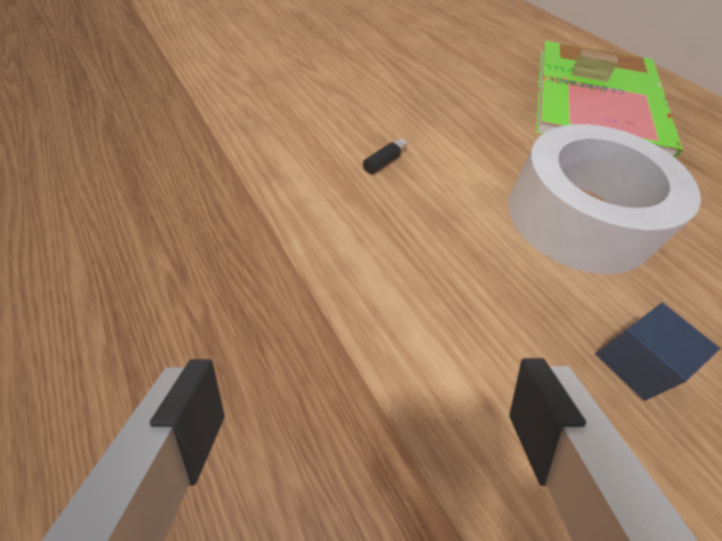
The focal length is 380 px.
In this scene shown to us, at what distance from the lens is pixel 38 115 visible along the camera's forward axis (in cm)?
141.1

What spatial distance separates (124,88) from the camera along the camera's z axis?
5.060 feet

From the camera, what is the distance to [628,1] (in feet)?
1.90

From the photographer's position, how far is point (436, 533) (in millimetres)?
698

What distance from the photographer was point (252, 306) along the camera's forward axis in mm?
966

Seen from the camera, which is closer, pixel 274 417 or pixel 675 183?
pixel 675 183

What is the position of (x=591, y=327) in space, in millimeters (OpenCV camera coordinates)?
(153, 38, 248)

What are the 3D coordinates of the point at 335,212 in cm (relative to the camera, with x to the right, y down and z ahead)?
(-2.0, -4.7, 30.1)

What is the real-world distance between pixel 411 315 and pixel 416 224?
82 millimetres

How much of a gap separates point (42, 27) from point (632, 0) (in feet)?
8.08

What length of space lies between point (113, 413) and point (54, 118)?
1225 mm

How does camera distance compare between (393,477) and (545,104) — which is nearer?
(545,104)

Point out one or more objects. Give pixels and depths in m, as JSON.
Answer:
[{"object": "book", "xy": [602, 100], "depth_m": 0.391}, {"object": "block", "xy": [595, 65], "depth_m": 0.407}, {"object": "cube", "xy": [658, 352], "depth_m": 0.201}, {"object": "plug", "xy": [384, 157], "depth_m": 0.325}]

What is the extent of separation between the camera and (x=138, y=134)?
1366mm

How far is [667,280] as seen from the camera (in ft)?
0.90

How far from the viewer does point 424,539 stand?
69.2 cm

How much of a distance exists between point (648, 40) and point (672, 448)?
645mm

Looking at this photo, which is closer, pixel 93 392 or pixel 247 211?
pixel 93 392
